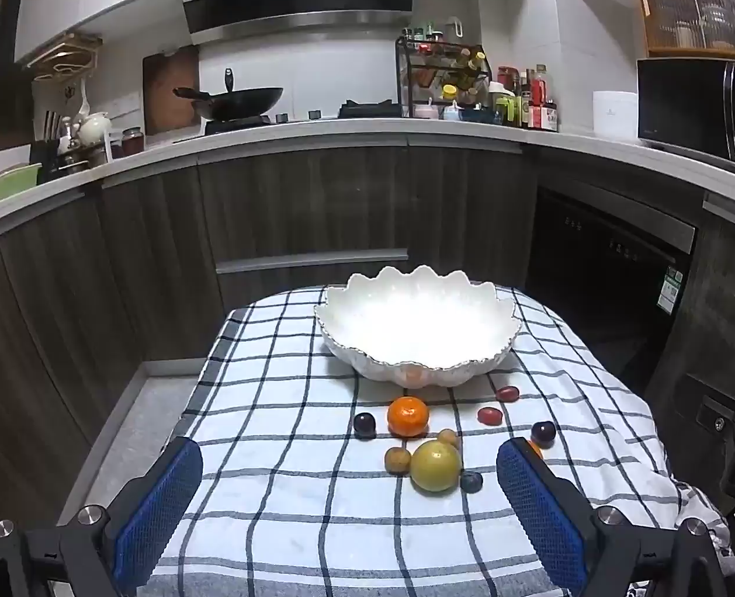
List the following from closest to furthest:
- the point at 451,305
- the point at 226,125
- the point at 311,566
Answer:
the point at 311,566
the point at 451,305
the point at 226,125

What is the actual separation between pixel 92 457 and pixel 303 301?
802mm

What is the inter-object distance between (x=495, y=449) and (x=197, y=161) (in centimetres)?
98.4

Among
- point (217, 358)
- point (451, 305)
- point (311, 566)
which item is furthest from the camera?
point (451, 305)

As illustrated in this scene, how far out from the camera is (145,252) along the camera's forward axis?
96.9 cm

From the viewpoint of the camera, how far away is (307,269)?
1.06m

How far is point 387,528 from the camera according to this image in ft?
0.85

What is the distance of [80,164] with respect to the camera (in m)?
1.09

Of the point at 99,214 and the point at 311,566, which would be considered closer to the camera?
the point at 311,566

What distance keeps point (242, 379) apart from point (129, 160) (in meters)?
0.82

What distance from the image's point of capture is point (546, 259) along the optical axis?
97.3 centimetres

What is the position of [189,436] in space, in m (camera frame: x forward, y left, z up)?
(0.350, 0.203, -0.153)

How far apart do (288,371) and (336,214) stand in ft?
2.08

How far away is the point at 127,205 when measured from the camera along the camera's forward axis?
894 millimetres

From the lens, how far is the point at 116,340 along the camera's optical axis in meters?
0.97

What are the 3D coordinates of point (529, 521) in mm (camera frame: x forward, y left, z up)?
(78, -46, -60)

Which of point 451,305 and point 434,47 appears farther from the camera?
point 434,47

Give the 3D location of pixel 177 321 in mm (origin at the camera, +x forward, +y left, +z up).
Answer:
(1087, 635, -65)

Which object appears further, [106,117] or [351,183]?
[106,117]

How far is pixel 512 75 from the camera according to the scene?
3.674 ft

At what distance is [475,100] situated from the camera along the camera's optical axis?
46.28 inches

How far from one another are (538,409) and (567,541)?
1.220ft

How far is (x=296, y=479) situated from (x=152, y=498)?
272 mm
